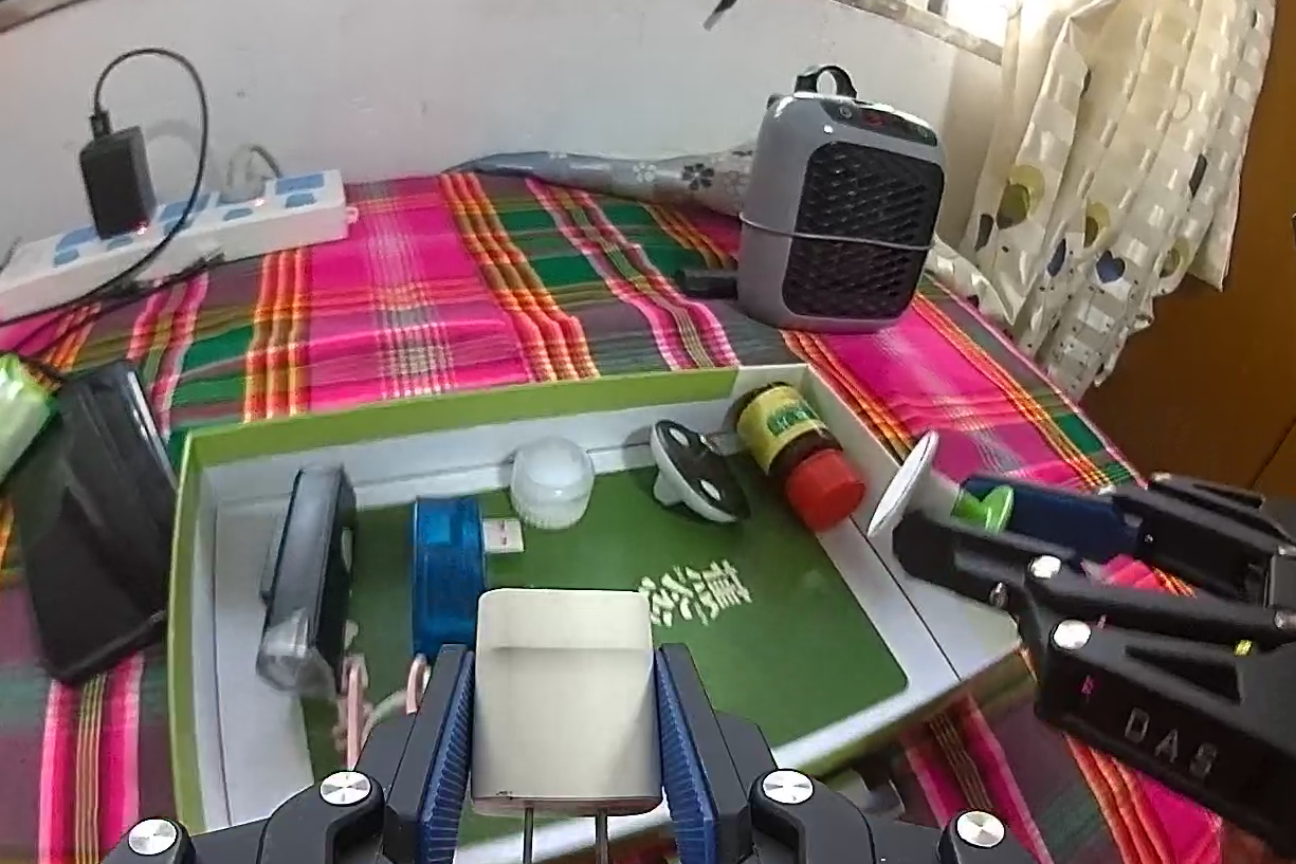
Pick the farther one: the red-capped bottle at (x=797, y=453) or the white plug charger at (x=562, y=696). The red-capped bottle.
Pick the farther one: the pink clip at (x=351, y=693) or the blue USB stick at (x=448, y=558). The blue USB stick.
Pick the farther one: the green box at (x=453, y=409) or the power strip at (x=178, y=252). The power strip.
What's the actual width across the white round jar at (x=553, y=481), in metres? 0.03 m.
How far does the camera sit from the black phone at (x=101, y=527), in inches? 8 in.
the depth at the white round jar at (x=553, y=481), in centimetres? 21 cm.
